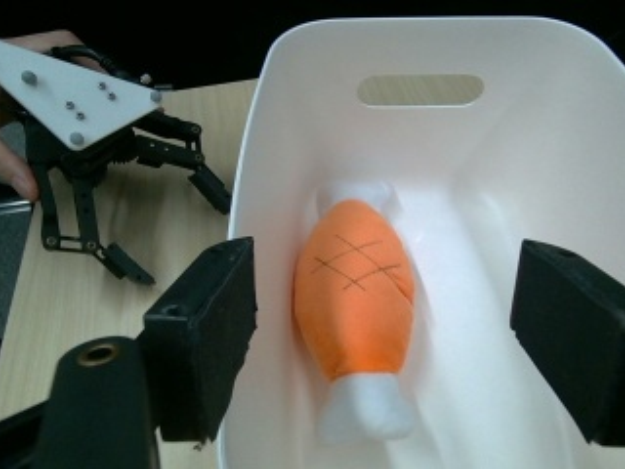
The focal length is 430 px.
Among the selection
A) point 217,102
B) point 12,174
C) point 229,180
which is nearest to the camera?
point 12,174

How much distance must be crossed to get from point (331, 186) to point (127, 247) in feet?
0.55

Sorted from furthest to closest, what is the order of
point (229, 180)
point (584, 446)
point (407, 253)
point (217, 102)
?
point (217, 102) > point (229, 180) > point (407, 253) > point (584, 446)

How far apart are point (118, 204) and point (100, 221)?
0.069 feet

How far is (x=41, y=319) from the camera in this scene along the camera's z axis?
0.32m

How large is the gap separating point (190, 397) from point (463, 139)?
0.29 metres

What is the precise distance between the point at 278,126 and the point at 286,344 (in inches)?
5.17

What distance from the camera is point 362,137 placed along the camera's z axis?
31.4 centimetres

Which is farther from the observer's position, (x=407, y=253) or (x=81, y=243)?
(x=407, y=253)

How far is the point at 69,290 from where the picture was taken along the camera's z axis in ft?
1.08

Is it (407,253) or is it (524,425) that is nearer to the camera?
(524,425)

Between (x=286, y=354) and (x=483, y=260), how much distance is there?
16.6 centimetres

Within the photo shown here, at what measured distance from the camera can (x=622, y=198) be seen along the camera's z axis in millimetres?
214

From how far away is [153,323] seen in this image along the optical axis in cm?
6.7

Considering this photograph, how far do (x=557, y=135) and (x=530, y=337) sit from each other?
0.23 metres

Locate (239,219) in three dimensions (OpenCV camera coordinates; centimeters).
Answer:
(-2.9, -0.6, 17.2)

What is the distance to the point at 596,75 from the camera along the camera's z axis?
0.749ft

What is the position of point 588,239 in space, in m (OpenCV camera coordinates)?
(0.167, 0.003, 0.244)

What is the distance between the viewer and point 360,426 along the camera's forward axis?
0.717 ft

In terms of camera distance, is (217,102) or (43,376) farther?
(217,102)

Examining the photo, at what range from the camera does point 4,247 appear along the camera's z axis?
1.22 metres

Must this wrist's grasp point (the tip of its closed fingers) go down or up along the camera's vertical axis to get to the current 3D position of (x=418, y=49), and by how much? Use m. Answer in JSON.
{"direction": "up", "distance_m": 0.121}

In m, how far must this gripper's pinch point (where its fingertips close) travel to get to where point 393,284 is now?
0.15

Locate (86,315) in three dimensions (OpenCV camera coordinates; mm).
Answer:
(-161, 58, 315)

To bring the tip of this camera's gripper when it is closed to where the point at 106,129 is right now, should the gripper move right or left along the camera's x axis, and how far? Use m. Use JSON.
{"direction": "left", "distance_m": 0.135}

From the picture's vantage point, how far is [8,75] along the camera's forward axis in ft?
0.75

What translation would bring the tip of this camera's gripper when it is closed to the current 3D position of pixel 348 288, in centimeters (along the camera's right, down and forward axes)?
(0.5, 2.5, 13.8)
